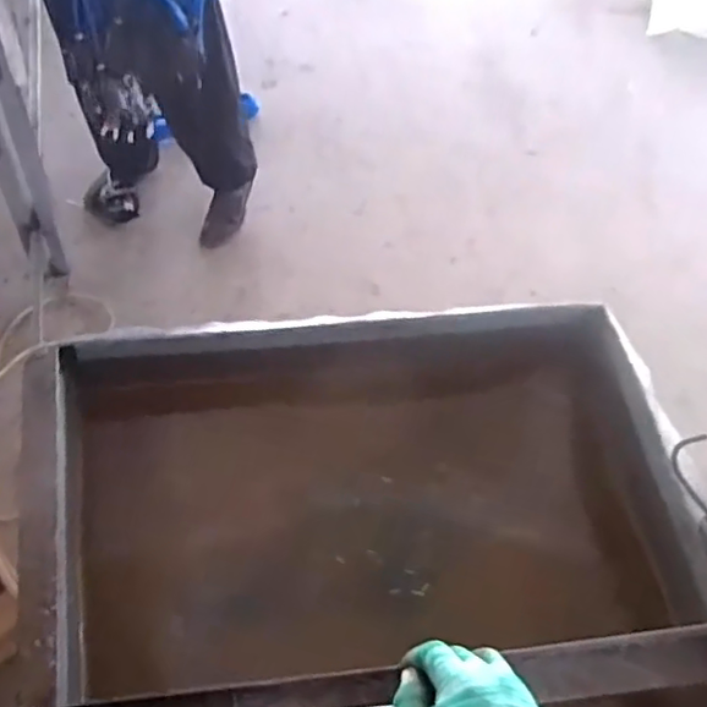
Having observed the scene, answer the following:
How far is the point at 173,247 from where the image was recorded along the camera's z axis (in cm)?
192.6

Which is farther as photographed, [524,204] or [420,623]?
[524,204]

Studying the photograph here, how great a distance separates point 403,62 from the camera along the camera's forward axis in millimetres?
2331

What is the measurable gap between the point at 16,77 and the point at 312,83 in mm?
1082

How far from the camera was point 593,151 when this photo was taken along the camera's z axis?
8.007 ft

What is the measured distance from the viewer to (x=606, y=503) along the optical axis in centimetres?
97.8

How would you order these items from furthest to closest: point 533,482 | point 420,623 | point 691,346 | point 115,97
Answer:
point 691,346 > point 115,97 > point 533,482 > point 420,623

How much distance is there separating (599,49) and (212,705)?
244.7 centimetres

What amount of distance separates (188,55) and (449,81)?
99.6cm

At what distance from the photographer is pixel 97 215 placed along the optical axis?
1895mm

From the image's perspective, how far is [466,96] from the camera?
223.4cm

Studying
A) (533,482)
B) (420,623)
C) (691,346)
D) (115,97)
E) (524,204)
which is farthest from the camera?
(524,204)

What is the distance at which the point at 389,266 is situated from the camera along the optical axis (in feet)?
6.36

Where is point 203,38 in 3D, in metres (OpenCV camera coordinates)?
(-0.301, -0.592, 1.500)

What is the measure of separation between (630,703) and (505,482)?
0.33m

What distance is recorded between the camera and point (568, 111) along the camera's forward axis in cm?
246.6

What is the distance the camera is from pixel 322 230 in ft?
6.50

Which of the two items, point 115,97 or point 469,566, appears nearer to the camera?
point 469,566

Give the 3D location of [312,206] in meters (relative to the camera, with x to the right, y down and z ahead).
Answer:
(-0.121, -0.369, 1.995)

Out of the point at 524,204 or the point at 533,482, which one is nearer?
the point at 533,482

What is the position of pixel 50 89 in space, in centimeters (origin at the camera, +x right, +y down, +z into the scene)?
(-83.9, -70.4, 204.1)

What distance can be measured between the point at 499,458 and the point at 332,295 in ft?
3.21

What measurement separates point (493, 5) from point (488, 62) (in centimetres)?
24.9
